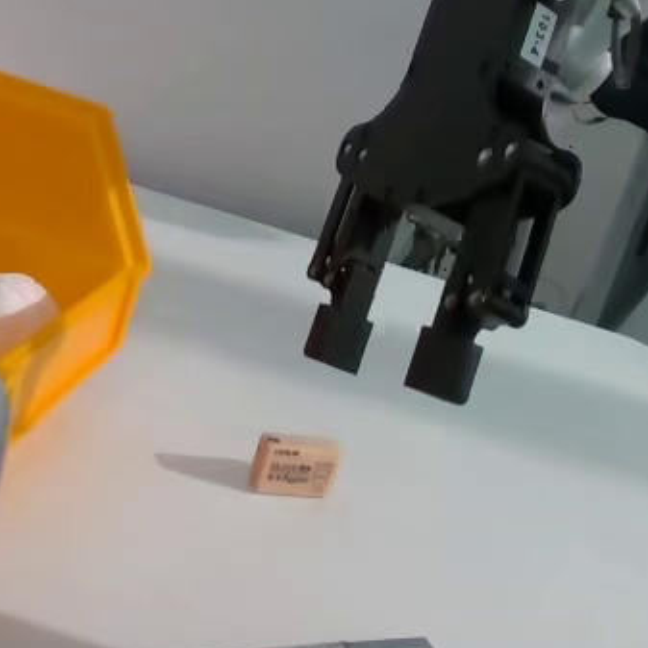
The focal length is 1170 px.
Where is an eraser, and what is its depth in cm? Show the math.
Location: (291, 464)
Endpoints: (253, 462), (337, 469)
Apparent size = √((337 − 253)² + (469 − 462)²) = 84 px
Actual size ≈ 3.4 cm
Distance from the camera = focal length × actual size / apparent size = 1170 × 3.4 / 84 = 47.4 cm
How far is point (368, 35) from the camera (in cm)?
80.7
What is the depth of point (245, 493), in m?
0.456
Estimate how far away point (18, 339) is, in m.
0.447
